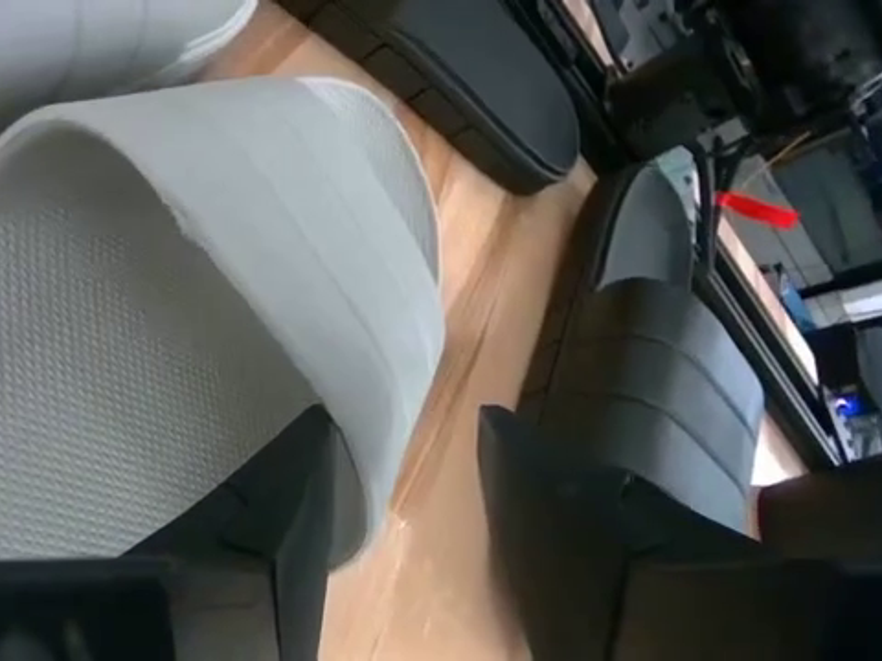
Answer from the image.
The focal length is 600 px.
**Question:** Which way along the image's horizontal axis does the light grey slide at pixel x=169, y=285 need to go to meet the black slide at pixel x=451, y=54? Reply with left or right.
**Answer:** Right.

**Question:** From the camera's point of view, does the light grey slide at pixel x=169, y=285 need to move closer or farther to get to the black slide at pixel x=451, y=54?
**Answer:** Farther.

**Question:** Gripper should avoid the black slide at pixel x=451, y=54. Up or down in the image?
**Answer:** Down.

